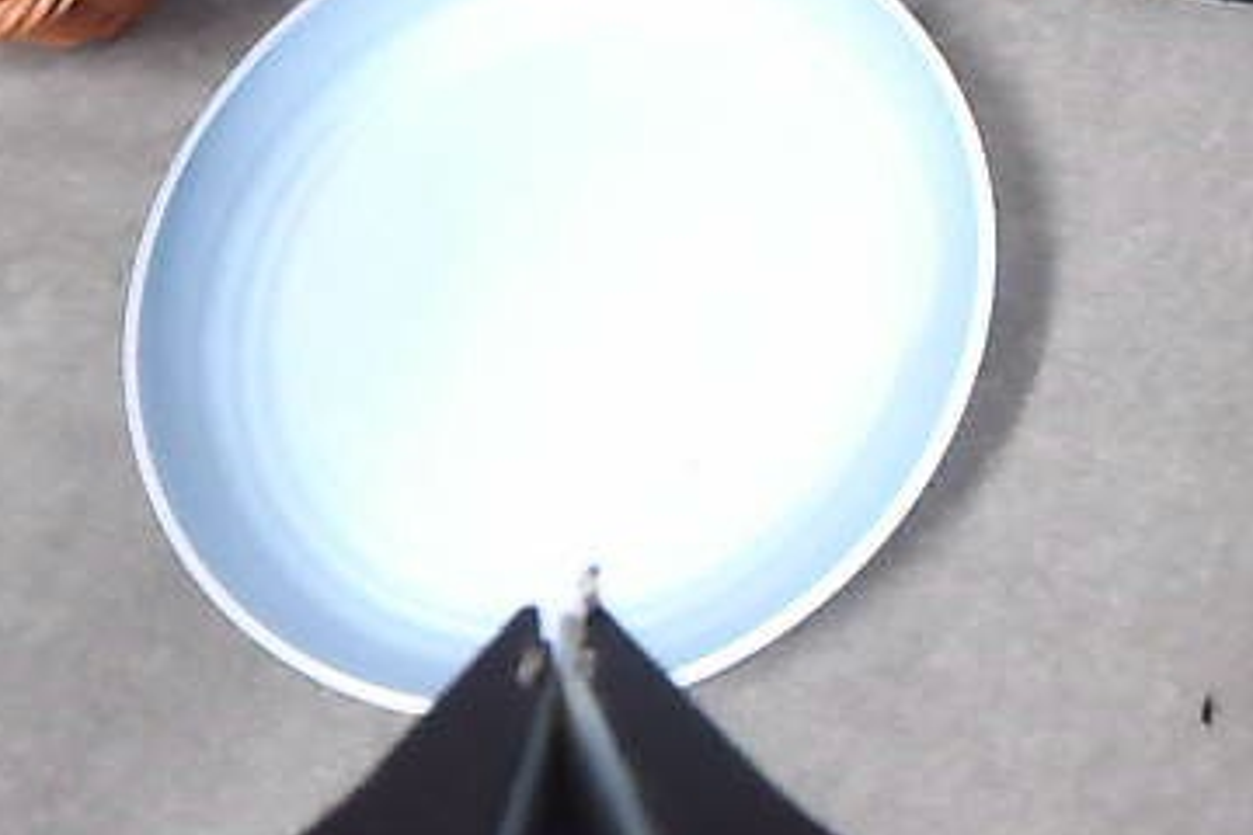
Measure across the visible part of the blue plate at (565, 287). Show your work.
Physical span ≈ 19.7 cm
Edges: (122, 342), (997, 247)
Apparent span = √((997 - 122)² + (342 - 247)²) = 880 px
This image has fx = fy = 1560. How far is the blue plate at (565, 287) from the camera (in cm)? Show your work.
Distance from the camera = focal length × physical span / apparent span = 1560 × 19.7 / 880 = 34.9 cm
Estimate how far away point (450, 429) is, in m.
0.364
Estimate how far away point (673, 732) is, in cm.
10.4
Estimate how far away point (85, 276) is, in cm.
41.1
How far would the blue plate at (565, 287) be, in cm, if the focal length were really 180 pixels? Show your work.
Distance from the camera = focal length × physical span / apparent span = 180 × 19.7 / 880 = 4.0 cm
